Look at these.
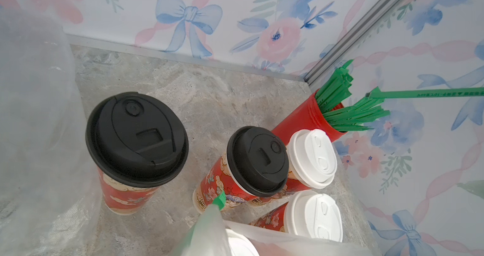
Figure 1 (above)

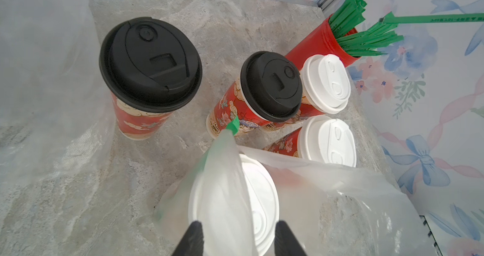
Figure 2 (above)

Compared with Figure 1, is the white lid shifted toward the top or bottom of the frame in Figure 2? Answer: Top
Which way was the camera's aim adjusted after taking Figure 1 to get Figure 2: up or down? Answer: Down
